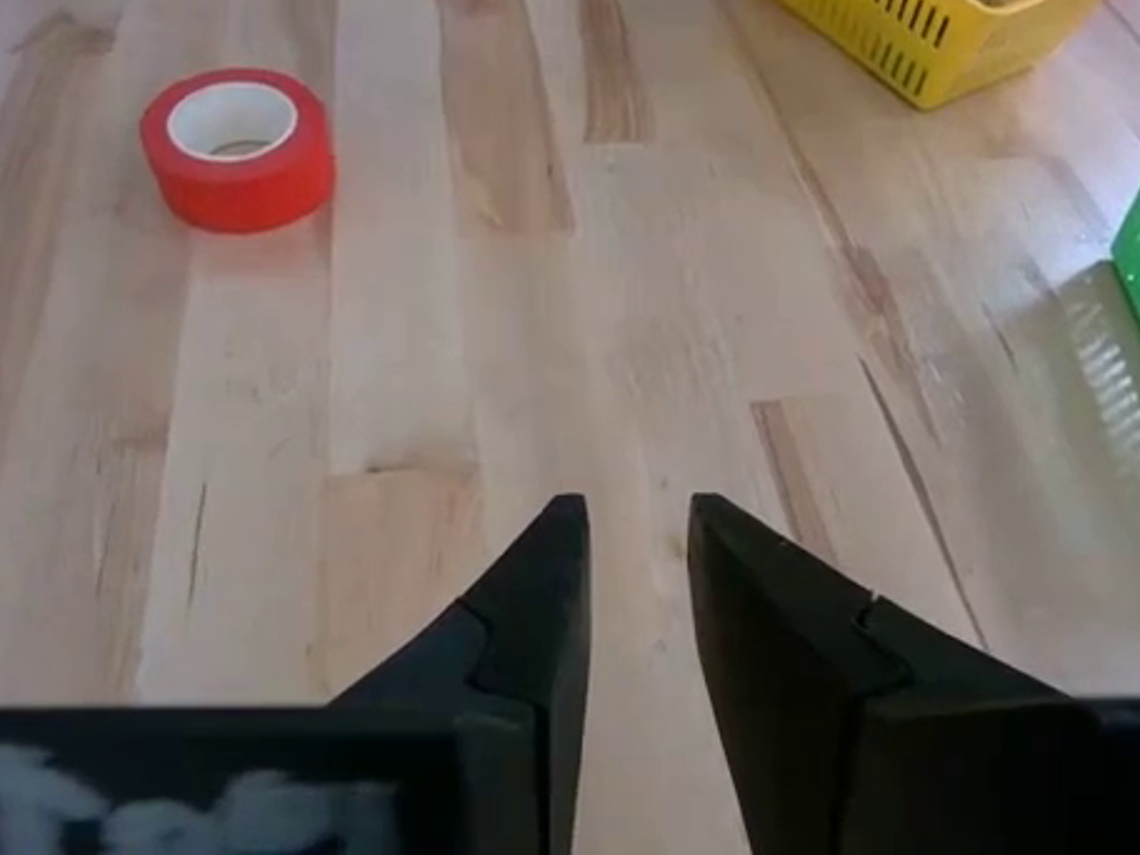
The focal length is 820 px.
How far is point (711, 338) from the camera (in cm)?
27.6
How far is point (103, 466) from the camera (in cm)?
23.0
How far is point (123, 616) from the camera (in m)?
0.208
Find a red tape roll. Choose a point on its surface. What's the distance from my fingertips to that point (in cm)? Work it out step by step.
Where the fingertips would meet: pixel (655, 543), depth ≈ 10.9 cm
Red tape roll: pixel (236, 121), depth ≈ 29.2 cm
Forward = object depth - fingertip depth = 29.2 - 10.9 = 18.3 cm
Right of the fingertips ≈ -13.3 cm
Down from the fingertips ≈ -12.0 cm
Straight-line distance = sqrt(forward^2 + right^2 + down^2) = sqrt(18.3^2 + (-13.3)^2 + (-12.0)^2) = 25.6 cm
